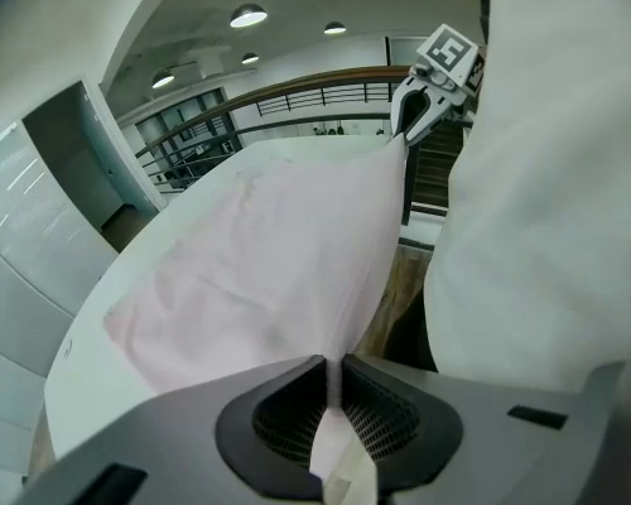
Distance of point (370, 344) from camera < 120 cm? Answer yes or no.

yes

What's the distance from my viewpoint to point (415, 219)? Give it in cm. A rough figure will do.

128 cm from the camera.

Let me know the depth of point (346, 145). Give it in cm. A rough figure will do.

Estimated at 59 cm.

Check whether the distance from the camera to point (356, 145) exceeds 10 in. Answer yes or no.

yes

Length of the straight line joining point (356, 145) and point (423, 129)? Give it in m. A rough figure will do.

Looks like 0.36 m.

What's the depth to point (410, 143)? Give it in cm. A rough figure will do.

Around 27 cm.

